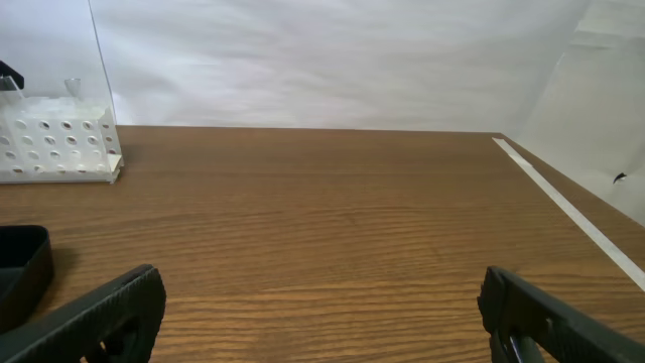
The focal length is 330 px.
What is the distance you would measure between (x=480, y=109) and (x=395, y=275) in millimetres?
498

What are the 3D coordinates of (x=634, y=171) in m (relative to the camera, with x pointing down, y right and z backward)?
(-0.022, 0.532, -0.557)

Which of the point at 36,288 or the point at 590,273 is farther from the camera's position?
the point at 590,273

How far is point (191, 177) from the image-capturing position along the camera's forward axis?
458 mm

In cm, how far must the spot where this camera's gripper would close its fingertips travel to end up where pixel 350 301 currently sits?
22.6

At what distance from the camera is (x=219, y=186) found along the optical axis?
0.45 metres

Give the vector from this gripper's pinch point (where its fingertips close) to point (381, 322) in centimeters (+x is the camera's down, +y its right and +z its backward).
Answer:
(9.2, 5.3, -19.4)

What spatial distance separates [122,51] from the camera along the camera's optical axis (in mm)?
512

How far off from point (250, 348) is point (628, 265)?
1.471 ft

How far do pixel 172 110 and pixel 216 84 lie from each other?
90mm

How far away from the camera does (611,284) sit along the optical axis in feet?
1.20

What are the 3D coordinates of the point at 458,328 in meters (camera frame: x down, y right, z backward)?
(0.129, 0.123, -0.296)

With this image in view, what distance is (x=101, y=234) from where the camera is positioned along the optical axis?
348 millimetres

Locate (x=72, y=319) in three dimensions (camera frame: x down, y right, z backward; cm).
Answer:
(2.8, -5.2, -6.8)

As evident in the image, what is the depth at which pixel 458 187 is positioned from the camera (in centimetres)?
51.7

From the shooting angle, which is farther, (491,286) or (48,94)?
(48,94)

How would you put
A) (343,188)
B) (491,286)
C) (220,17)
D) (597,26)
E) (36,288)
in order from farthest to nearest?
1. (597,26)
2. (220,17)
3. (343,188)
4. (36,288)
5. (491,286)

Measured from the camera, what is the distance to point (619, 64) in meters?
0.57

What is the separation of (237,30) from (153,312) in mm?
524

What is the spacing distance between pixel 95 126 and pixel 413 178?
438mm

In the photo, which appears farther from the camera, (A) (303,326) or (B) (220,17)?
(B) (220,17)

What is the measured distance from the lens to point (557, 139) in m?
0.67

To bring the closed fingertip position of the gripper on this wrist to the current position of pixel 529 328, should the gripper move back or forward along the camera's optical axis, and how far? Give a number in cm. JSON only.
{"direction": "back", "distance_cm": 2.3}

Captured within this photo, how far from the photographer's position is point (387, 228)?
40.9 cm

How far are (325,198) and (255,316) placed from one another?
201mm

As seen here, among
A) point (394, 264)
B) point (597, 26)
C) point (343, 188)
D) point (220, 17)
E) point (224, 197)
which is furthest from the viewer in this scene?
point (597, 26)

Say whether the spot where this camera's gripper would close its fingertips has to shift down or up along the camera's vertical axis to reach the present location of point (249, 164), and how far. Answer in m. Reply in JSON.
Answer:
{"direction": "up", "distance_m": 0.061}
